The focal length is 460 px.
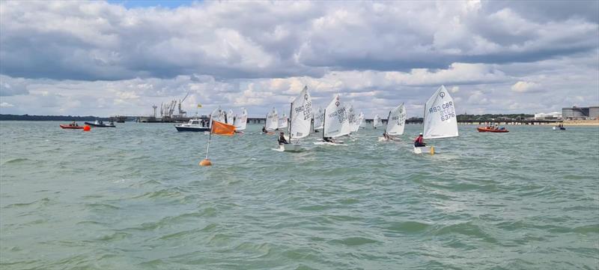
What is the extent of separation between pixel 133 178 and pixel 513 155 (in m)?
34.8

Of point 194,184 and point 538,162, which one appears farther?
point 538,162

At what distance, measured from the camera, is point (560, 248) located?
39.6 feet

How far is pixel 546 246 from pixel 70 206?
52.3 ft

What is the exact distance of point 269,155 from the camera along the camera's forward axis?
42.7 m

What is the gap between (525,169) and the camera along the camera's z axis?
1237 inches

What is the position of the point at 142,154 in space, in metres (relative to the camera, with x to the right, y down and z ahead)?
(-14.66, 1.85, 43.38)

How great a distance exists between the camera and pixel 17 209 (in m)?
16.7

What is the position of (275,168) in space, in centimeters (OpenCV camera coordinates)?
(-162, 229, 3186)

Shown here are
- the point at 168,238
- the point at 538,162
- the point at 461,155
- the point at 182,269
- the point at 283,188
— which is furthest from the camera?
the point at 461,155

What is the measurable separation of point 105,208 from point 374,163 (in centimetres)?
2276

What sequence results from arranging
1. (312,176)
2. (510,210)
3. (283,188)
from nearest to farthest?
(510,210) < (283,188) < (312,176)

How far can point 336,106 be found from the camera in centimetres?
4703

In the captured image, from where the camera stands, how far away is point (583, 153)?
152 ft

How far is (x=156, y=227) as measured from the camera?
559 inches

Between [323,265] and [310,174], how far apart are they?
17.9 m

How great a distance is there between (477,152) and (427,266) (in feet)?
135

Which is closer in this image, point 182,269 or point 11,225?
point 182,269

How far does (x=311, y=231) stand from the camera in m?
13.9

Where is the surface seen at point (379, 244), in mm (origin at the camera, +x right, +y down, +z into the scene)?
(2125, 2923, 12367)

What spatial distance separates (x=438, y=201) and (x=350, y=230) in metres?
6.78

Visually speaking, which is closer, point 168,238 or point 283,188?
point 168,238

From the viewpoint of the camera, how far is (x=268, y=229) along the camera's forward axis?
14.1m
